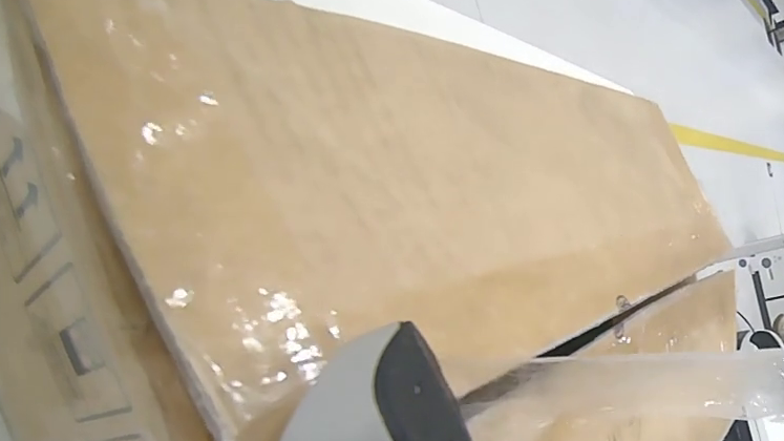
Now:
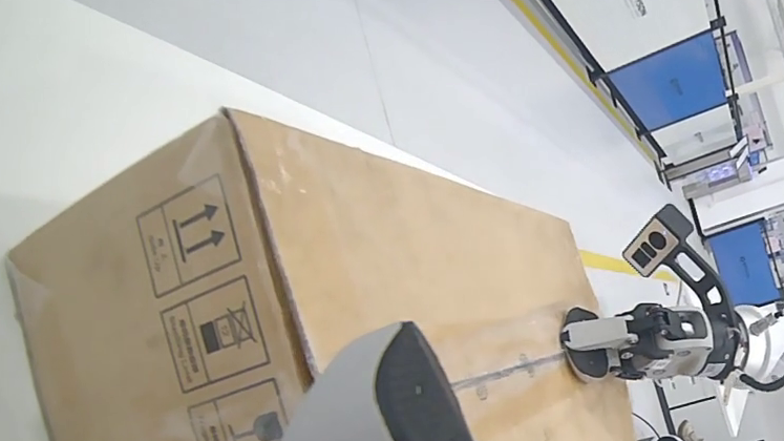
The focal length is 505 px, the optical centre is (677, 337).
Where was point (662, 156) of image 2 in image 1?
[773, 13]
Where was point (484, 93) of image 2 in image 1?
out of view
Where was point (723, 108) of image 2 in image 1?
out of view
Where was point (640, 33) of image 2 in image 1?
out of view
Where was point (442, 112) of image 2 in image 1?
out of view
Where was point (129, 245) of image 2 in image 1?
out of view
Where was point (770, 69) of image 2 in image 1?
out of view
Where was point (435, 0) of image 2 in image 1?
out of view
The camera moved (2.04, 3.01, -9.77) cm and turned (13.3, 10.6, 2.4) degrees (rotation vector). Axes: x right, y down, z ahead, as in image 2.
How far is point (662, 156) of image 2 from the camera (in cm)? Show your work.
Match in image 1: (773, 13)
Lens distortion: small
Corrected for the turn = (773, 13) rotated by (-13.3, -10.6, -2.4) degrees = (663, 161)
Shift in y = 161 - 156 = 5 px, too small to triangulate
Depth ≈ 573.9 cm
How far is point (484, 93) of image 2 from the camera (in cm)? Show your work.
Match in image 1: out of view, so can't triangulate
Depth ≈ 213.5 cm
